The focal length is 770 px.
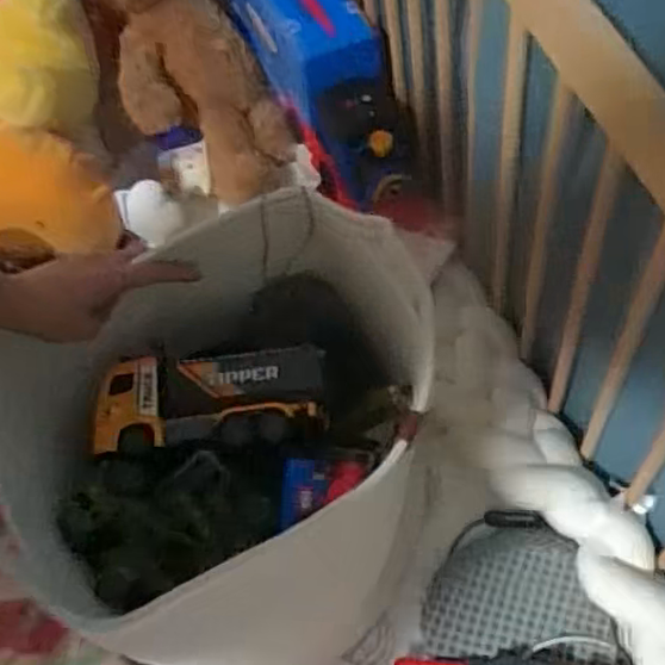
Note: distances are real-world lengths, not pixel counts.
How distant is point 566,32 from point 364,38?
0.422m

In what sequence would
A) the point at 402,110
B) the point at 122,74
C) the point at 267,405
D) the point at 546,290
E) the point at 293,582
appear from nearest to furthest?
1. the point at 293,582
2. the point at 267,405
3. the point at 546,290
4. the point at 402,110
5. the point at 122,74

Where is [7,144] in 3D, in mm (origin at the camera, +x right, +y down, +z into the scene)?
(-339, -194, 883)

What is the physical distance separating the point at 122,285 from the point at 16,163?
305 mm

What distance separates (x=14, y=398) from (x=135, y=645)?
0.782ft

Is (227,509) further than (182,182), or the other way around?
(182,182)

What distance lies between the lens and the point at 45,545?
618 millimetres

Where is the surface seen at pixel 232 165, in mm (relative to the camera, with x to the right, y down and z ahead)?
(-124, -211, 1037)

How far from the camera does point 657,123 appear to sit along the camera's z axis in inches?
17.89

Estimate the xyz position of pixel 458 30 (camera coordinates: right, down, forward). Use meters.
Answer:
(0.112, -0.262, 0.695)

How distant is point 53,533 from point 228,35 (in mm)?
648

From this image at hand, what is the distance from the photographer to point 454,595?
736mm

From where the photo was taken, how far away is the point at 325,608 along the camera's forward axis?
66.1 cm

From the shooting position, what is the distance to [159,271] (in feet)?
2.227

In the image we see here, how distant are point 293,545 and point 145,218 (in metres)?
0.541

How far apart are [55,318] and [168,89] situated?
45.1 cm

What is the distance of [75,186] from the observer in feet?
2.953

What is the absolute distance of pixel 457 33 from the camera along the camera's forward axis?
70.0 cm

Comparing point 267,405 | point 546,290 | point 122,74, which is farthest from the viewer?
point 122,74

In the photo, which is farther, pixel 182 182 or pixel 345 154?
pixel 182 182

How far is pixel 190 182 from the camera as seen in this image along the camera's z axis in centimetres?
104.2

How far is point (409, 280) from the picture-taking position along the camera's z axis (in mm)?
657

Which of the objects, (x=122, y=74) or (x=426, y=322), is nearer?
(x=426, y=322)
